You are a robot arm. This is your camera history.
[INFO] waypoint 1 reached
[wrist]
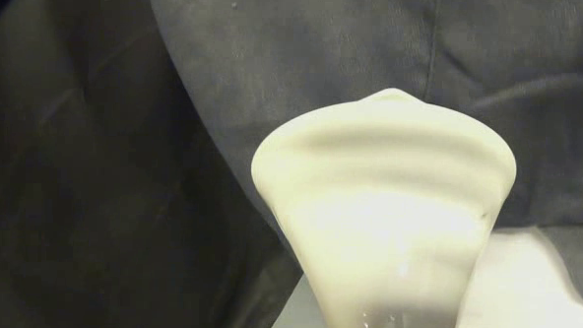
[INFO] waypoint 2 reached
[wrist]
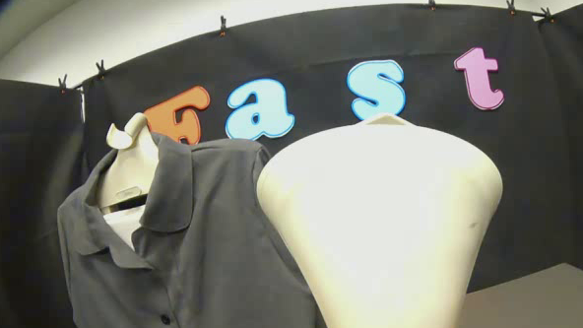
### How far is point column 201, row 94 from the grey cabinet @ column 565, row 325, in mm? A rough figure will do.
1230

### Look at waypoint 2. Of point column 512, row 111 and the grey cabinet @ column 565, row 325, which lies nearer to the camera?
grey cabinet @ column 565, row 325

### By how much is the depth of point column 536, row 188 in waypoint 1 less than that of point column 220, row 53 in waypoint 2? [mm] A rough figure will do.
1018

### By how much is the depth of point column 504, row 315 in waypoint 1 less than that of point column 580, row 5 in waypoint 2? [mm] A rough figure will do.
631

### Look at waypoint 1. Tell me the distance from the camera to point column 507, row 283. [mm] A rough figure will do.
155

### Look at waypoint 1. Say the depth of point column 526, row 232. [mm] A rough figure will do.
140

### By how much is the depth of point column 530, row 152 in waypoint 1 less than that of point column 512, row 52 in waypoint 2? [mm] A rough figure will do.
921

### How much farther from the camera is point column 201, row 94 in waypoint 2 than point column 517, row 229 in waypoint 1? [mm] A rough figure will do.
968

